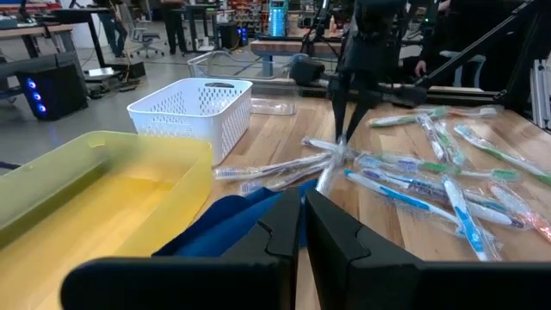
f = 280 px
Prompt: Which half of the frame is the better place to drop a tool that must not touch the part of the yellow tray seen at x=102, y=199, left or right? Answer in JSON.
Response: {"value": "right"}

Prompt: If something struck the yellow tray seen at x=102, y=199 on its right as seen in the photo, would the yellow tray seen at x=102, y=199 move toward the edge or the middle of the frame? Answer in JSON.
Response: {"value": "the edge"}

